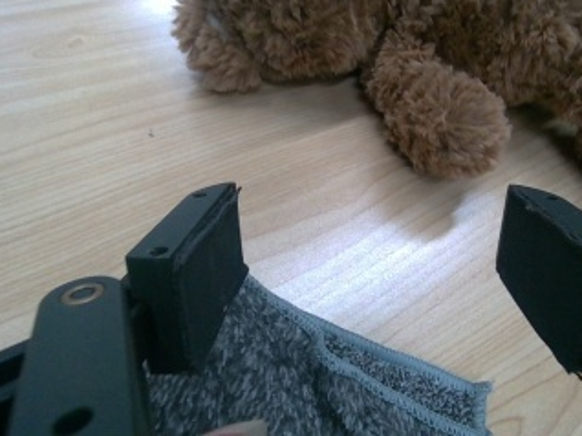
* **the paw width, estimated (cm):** 5.3
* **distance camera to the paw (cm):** 18.4
